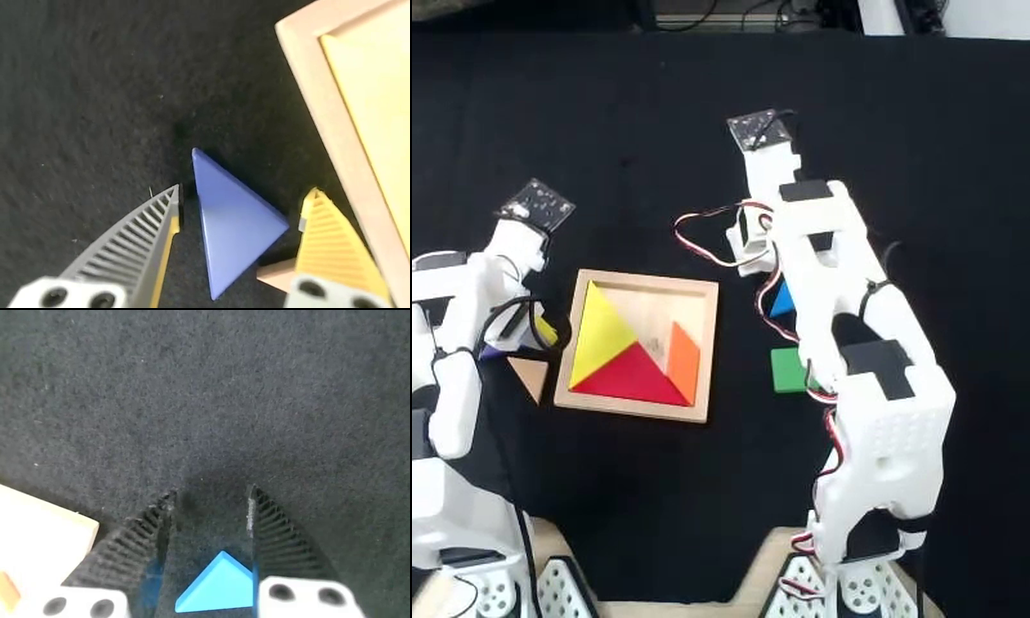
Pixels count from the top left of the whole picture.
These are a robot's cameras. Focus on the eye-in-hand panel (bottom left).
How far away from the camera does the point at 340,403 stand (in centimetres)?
11.9

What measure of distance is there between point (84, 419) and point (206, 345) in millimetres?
58

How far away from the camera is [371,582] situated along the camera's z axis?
0.137 m

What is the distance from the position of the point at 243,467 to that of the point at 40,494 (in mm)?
89

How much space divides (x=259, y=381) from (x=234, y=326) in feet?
0.075

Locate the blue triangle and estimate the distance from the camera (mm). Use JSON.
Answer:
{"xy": [221, 589], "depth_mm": 129}

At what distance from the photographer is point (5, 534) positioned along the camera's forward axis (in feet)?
0.424

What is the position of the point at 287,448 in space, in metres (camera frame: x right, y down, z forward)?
(0.032, -0.007, 0.123)

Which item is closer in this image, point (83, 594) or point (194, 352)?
point (83, 594)

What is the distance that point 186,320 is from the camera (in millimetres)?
111

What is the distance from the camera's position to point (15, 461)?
0.123 m

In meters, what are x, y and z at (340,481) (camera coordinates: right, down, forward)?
(0.056, 0.008, 0.126)

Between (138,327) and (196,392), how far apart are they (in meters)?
0.032

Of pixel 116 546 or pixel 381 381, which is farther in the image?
pixel 381 381

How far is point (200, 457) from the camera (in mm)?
123

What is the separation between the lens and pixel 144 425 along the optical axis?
0.120 m

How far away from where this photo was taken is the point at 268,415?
12.0cm

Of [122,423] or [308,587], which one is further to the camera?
[122,423]
